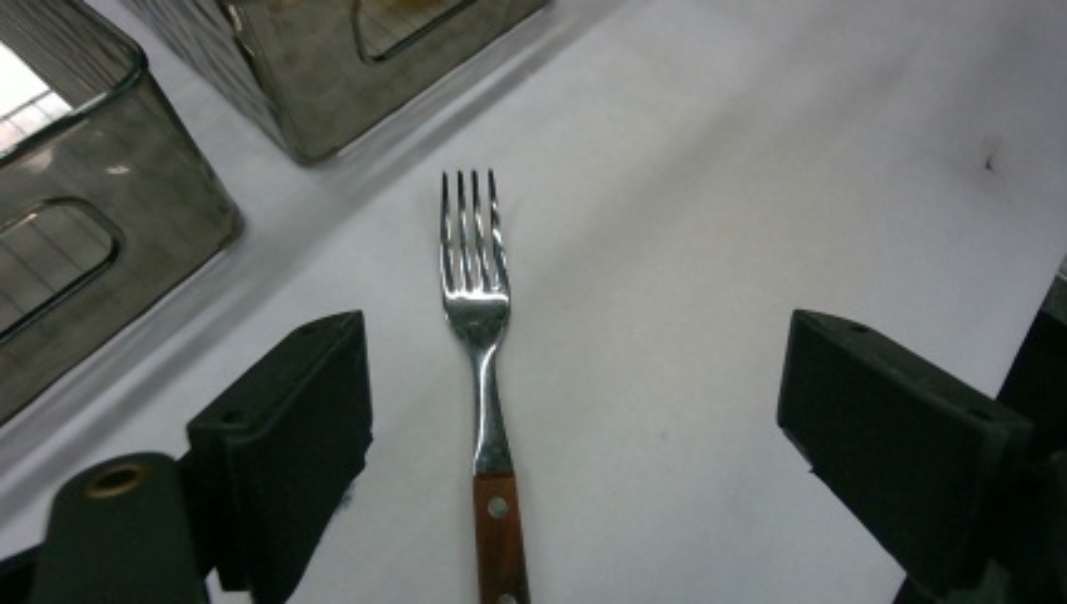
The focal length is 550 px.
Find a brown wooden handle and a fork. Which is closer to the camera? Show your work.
Brown wooden handle: pixel (499, 519), depth ≈ 16.4 cm
Fork: pixel (476, 288), depth ≈ 20.0 cm
Depths: 16.4 < 20.0
Answer: brown wooden handle
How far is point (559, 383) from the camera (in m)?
0.191
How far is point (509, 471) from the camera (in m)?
0.171
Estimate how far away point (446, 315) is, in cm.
19.6
